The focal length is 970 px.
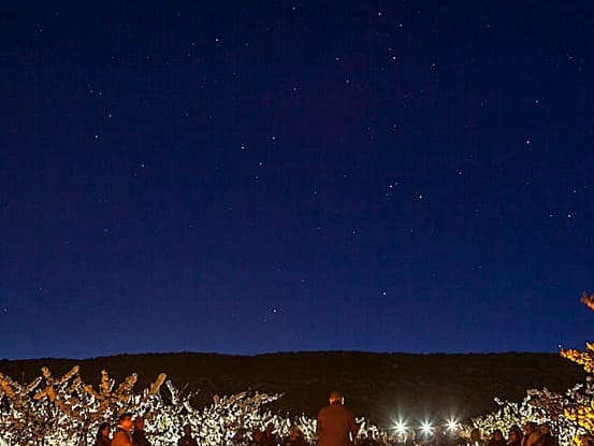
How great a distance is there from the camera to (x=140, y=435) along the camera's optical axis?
1794 cm

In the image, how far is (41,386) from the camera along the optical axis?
242ft

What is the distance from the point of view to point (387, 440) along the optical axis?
128ft

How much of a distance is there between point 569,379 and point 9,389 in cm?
5811

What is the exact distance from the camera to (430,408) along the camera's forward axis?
7014cm

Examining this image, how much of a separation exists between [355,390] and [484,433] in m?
34.9

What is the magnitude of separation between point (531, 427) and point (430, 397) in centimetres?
5557

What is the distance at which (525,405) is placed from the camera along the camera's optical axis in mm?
55097

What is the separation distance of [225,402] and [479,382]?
40.0 m

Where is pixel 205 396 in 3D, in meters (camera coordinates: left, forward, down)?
(6.69, 72.71, 12.59)

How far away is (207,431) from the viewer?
36.6 meters

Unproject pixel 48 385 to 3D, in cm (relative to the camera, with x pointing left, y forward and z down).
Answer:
(617, 2466, 399)

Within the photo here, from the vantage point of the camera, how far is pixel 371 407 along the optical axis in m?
69.9

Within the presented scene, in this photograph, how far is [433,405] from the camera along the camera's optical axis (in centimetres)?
7120

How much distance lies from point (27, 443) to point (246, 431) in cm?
970

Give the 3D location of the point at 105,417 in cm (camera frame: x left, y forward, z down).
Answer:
(469, 2439, 473)

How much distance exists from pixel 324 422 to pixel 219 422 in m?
21.4

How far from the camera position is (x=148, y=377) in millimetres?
81005
